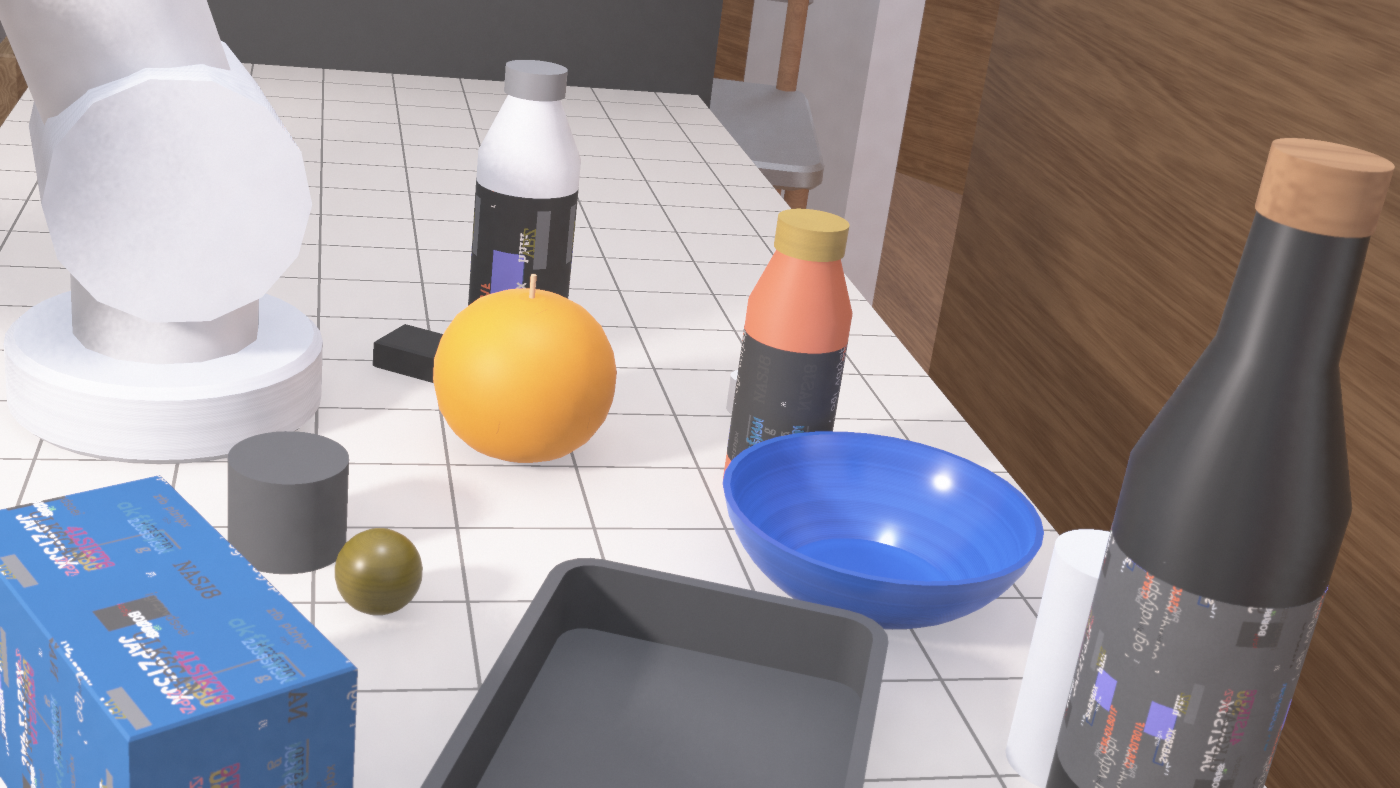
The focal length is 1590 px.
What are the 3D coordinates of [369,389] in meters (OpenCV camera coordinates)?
(-0.157, -0.002, 0.754)

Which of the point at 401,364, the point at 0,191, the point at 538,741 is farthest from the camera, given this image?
the point at 0,191

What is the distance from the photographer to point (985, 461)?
763 mm

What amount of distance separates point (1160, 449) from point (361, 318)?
50.7 centimetres

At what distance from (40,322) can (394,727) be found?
0.960 feet

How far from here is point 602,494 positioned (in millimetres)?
685

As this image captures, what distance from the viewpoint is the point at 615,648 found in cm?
57.1

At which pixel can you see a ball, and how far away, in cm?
[378,571], 56.0 cm

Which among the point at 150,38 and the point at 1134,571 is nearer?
the point at 1134,571

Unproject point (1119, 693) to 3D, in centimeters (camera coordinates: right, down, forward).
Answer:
(11.8, 8.4, 44.7)

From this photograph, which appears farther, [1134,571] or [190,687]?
[1134,571]

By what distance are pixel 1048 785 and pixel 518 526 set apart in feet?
0.828

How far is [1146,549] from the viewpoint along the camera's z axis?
432mm

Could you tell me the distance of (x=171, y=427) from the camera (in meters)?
0.652

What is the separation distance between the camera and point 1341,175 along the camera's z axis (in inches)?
15.36

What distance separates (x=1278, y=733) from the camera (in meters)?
0.451

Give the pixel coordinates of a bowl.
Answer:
[880, 525]

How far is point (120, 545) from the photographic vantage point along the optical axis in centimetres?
45.5

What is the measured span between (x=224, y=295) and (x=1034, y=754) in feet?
1.201
